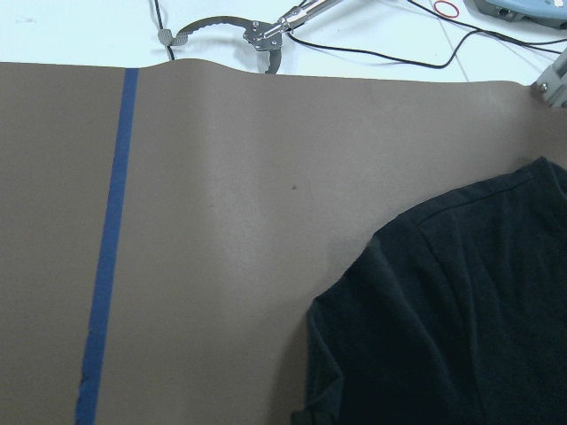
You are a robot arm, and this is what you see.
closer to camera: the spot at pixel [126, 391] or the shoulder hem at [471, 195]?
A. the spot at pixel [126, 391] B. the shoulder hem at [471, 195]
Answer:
A
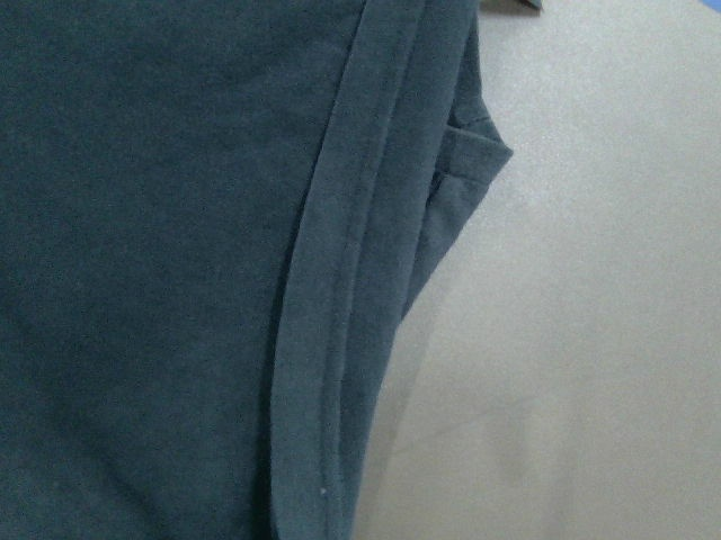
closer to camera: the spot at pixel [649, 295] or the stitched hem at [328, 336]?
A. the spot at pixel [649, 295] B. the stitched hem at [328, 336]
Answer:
B
